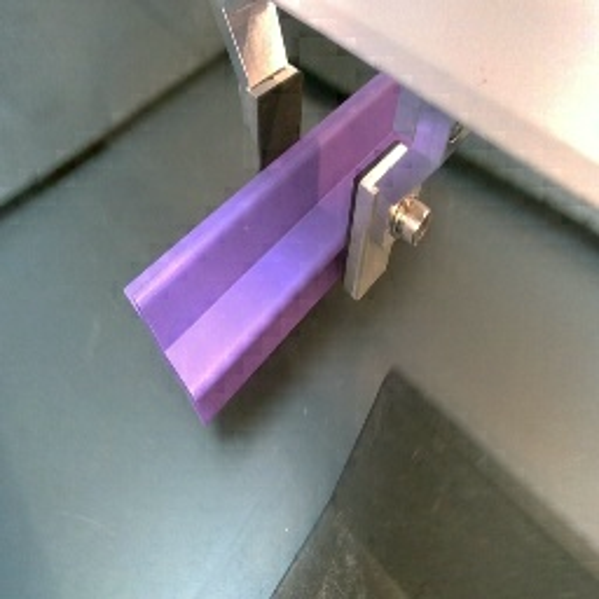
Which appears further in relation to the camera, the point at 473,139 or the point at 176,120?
the point at 176,120

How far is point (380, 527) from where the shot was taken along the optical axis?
4.34 inches

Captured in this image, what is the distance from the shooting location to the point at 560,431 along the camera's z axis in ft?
0.436

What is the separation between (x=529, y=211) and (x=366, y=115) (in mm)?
94

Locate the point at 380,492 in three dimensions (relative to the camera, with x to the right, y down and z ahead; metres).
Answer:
(0.026, 0.043, 0.110)

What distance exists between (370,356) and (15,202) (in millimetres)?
203

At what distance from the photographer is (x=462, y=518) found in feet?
0.318

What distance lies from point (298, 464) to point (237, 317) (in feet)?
0.154

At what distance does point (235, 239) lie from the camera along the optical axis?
0.125 meters

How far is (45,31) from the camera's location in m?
0.204

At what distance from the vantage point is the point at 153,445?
138mm

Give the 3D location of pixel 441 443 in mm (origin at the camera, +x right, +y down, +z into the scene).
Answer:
(40, 29, 99)

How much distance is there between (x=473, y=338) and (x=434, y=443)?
67mm

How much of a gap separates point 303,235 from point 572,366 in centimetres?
11.4

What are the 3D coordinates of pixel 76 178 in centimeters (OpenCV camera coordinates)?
(-12.7, -5.4, 21.4)

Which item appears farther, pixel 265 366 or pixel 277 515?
pixel 265 366

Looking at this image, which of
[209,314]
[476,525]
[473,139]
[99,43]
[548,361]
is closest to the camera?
[476,525]

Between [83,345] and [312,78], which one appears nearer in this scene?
[83,345]

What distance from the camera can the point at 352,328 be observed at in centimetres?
15.8

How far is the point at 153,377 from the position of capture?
0.152m

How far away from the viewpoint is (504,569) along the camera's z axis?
0.092 m

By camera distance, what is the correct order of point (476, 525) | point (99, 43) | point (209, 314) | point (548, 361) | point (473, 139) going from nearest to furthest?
point (476, 525), point (209, 314), point (548, 361), point (473, 139), point (99, 43)
